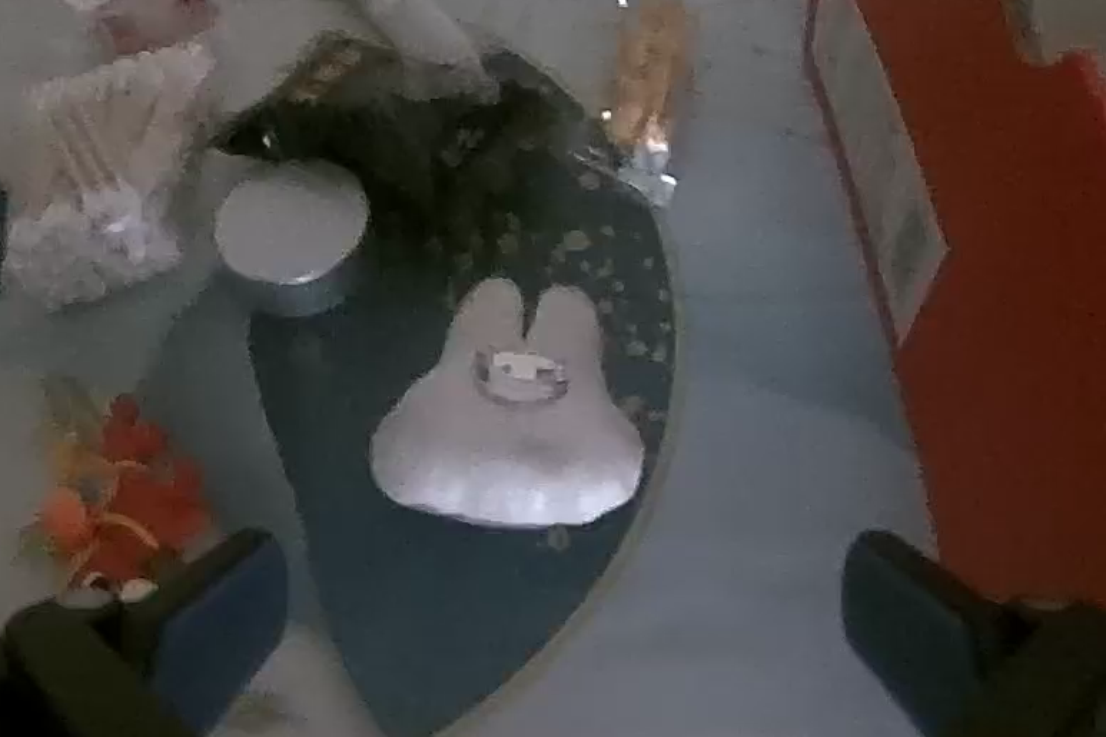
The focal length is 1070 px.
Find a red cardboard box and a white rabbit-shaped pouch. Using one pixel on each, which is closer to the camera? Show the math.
Red cardboard box: pixel (1039, 236), depth ~ 16.4 cm
White rabbit-shaped pouch: pixel (508, 422), depth ~ 20.8 cm
Compare the depths: 16.4 < 20.8
Answer: red cardboard box
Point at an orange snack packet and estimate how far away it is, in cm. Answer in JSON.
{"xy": [651, 73], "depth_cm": 27.9}
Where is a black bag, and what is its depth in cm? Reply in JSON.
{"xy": [408, 136], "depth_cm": 24.9}
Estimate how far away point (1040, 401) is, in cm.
16.5
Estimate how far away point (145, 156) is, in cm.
25.8
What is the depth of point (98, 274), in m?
0.248
